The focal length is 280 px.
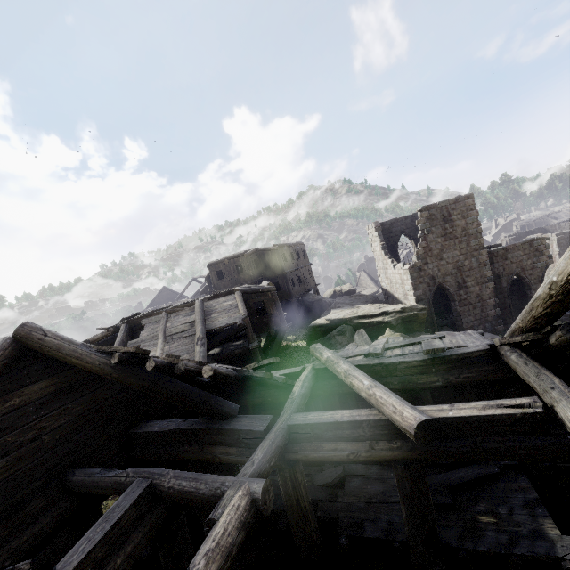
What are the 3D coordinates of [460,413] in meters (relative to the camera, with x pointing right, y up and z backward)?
(2.82, -2.07, -4.59)

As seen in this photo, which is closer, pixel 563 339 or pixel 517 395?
pixel 563 339

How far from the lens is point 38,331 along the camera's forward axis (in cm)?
567

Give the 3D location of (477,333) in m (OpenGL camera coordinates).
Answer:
(5.73, -1.44, -8.48)

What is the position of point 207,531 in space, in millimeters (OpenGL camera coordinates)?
(-1025, -3276, -3791)

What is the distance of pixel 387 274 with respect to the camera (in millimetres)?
24500

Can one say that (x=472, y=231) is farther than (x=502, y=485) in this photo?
Yes

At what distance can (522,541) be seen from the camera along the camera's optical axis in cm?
525

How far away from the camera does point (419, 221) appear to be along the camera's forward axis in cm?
2050

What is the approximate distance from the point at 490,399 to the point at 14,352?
10.2m

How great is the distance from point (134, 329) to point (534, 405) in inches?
737

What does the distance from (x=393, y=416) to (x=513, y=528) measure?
3.76 m

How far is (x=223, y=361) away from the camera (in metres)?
18.1

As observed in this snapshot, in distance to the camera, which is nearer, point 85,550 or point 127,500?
point 85,550

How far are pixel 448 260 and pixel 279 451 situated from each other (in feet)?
66.7

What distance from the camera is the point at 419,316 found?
1920 centimetres

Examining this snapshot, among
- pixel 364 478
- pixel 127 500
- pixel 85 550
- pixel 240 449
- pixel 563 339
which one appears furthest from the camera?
pixel 364 478

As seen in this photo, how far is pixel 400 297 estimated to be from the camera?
23.3m

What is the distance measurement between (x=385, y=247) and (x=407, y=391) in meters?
18.7

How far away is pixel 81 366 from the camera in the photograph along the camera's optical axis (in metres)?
5.83

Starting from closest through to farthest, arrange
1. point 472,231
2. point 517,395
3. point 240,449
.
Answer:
point 240,449, point 517,395, point 472,231

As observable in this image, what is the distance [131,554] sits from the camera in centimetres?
430

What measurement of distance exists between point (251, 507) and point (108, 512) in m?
2.40
